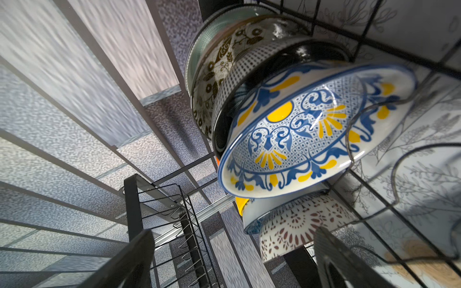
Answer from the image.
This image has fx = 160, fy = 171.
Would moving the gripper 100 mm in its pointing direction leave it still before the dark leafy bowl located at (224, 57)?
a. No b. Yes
a
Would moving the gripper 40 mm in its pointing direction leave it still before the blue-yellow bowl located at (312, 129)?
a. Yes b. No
a
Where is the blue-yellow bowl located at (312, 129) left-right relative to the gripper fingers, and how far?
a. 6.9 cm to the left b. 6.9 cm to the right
b
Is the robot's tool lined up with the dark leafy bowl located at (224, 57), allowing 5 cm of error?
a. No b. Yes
a
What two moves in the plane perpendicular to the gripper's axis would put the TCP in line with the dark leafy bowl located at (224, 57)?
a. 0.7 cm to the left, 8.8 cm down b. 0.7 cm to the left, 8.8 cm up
b
